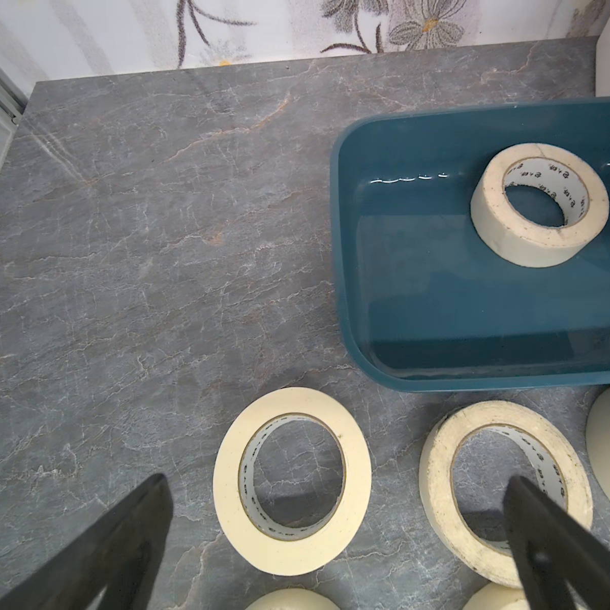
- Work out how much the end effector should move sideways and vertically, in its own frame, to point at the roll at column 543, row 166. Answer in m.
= right 0.212; up 0.047
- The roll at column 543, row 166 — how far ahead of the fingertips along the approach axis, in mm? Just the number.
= 302
